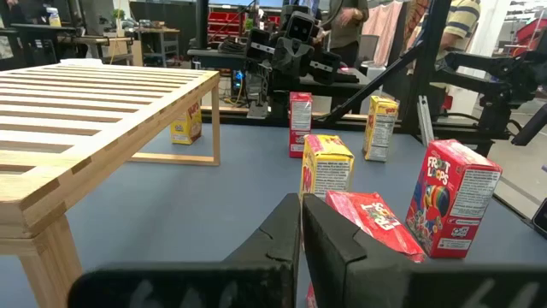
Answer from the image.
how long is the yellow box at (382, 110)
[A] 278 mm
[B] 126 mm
B
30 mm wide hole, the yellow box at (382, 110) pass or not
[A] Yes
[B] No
B
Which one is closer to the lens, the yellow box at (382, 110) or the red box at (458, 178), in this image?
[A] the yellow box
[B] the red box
B
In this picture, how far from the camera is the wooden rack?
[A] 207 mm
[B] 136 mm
A
